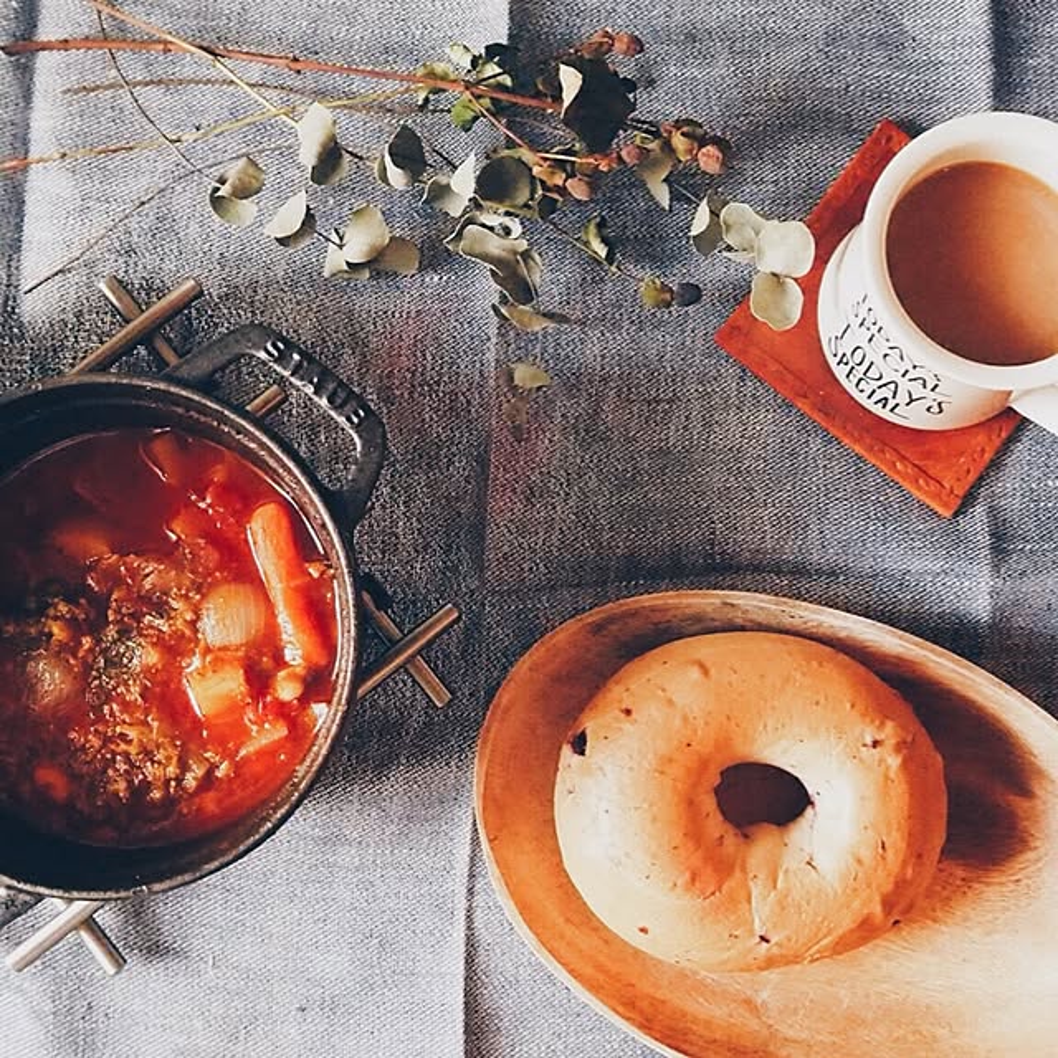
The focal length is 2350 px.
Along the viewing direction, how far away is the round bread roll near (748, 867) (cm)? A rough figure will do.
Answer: The camera is 63 cm from the round bread roll near (748, 867).
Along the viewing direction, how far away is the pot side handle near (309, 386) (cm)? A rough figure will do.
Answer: The camera is 58 cm from the pot side handle near (309, 386).
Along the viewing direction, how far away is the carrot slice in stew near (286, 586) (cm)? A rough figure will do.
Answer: The camera is 61 cm from the carrot slice in stew near (286, 586).
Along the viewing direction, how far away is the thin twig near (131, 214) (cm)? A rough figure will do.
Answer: The camera is 66 cm from the thin twig near (131, 214).
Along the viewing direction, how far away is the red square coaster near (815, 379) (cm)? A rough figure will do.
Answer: The camera is 66 cm from the red square coaster near (815, 379).
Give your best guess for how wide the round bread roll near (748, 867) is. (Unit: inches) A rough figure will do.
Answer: 4 in
